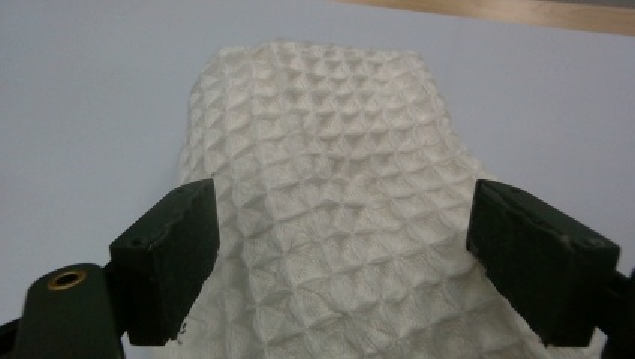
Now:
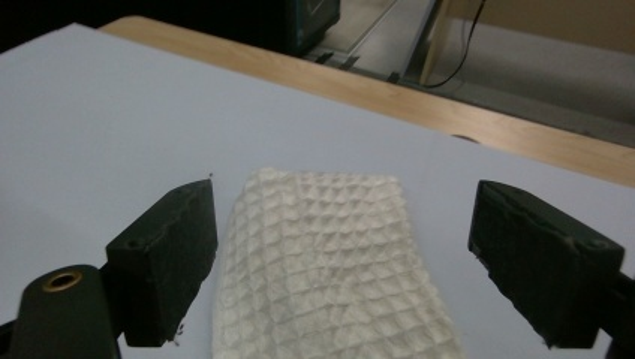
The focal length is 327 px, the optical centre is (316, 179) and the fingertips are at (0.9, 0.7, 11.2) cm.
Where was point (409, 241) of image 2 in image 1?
[448, 142]
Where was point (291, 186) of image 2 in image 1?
[264, 58]
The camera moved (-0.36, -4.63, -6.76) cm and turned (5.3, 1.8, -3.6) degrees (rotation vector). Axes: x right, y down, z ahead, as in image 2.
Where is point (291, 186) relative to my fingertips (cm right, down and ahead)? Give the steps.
In image 1: (264, 58)
Lens distortion: small
Corrected for the turn = (264, 58) rotated by (-5.3, -1.8, 3.6) degrees = (262, 88)
Parallax in y = 88 - 186 = -98 px
Pixels from centre = 88 - 179 = -91 px
Depth = (focal length · move down - pixels from centre · move ahead) / parallax = (327 · (-4.63) - (-91) · (-6.76)) / (-98) = (-1514.01 - 615.16) / (-98) = -2129.17 / (-98) = 21.7 cm
Right of the camera = (x - centre x) · depth / focal length = (291 - 316) · 21.7 / 327 = -1.7 cm
Down from the camera = (y - centre y) · depth / focal length = (186 - 179) · 21.7 / 327 = 0.5 cm
Offset = (right, down, depth) - fingertips = (-1.7, 0.5, 21.7) - (0.9, 0.7, 11.2) = (-2.6, -0.2, 10.5) cm
Between the fingers? no
